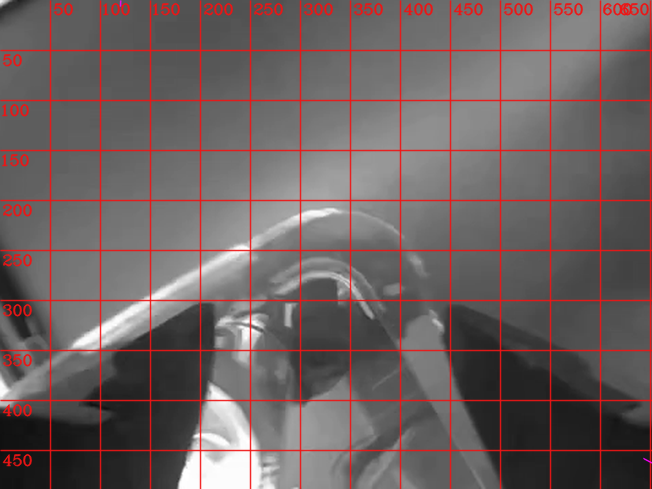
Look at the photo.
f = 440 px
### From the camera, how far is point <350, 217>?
Roughly 25.9 centimetres.

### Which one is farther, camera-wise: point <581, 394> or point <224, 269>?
Point <224, 269>.

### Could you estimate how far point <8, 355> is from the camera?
Roughly 22.3 centimetres.

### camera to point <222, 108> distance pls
Roughly 26.4 centimetres.

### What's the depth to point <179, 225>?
Roughly 25.4 centimetres.

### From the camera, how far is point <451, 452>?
Roughly 24.6 centimetres.

